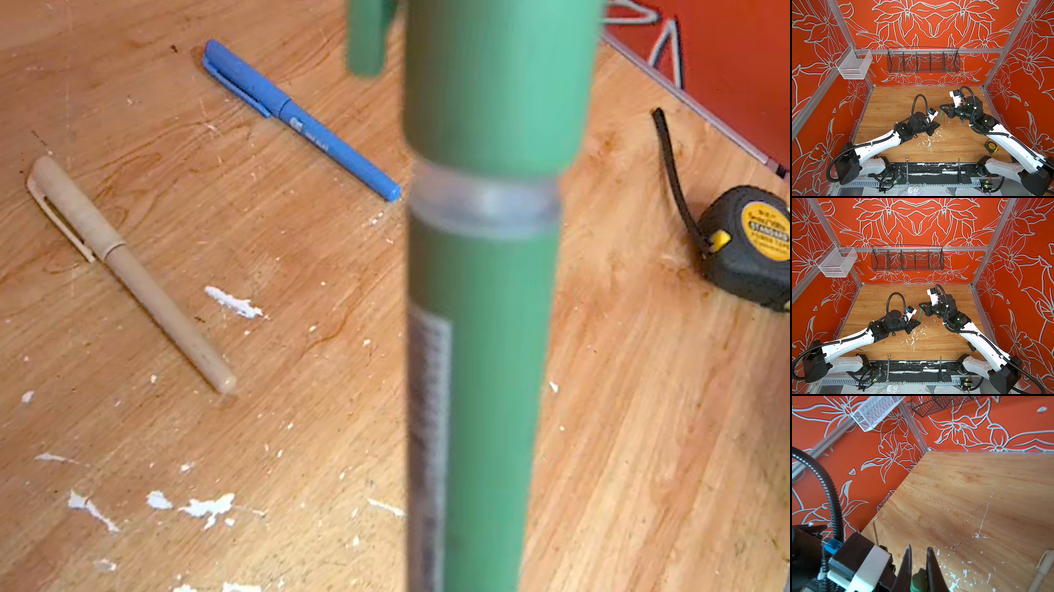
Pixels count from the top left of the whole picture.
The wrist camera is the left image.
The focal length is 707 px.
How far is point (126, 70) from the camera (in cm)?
39.0
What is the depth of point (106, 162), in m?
0.35
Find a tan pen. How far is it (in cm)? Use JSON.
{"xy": [129, 277], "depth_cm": 31.7}
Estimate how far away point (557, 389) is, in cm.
37.2
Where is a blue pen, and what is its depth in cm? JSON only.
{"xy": [297, 123], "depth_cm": 40.0}
